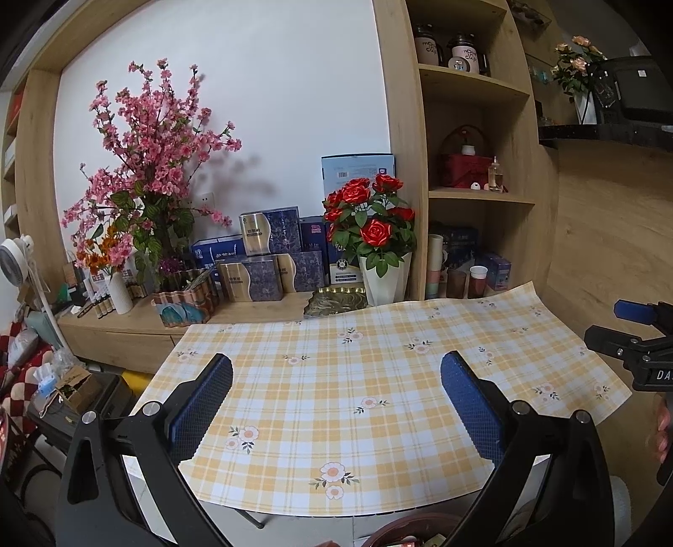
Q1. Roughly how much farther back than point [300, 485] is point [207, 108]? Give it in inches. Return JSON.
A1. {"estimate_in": 21.0}

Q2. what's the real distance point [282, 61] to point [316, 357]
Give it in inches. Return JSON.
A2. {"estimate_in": 43.7}

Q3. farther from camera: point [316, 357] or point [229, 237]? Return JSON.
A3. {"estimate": "point [229, 237]"}

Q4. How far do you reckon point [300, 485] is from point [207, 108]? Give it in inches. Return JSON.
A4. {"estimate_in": 50.7}

